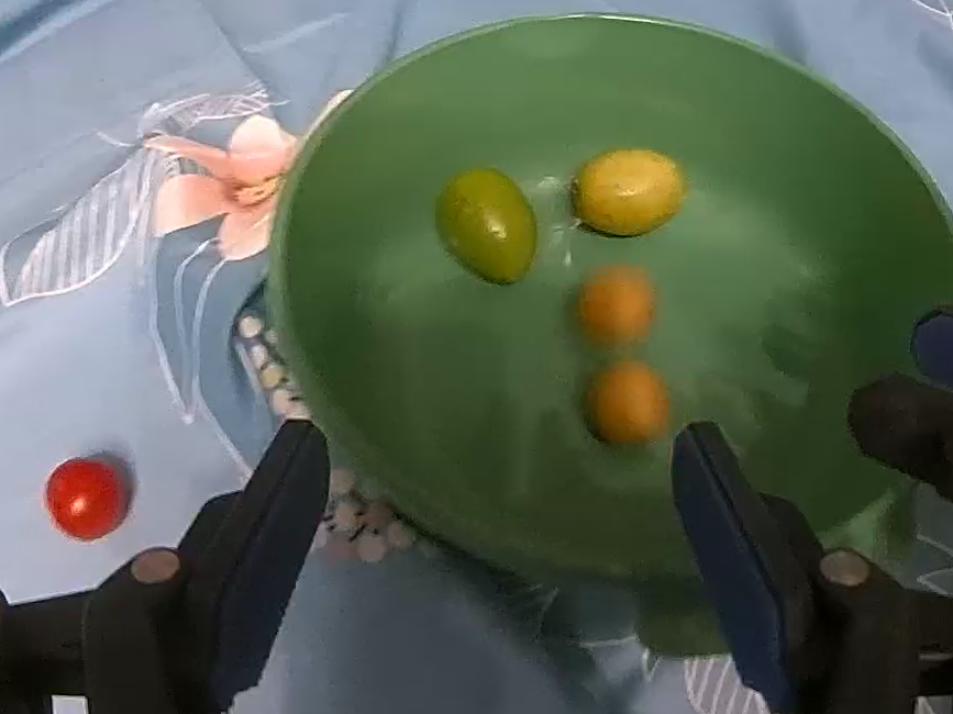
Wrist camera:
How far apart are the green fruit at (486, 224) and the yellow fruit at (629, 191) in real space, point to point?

5.7cm

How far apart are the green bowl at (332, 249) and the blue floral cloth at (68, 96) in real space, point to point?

26.7cm

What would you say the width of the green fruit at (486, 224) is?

3.5cm

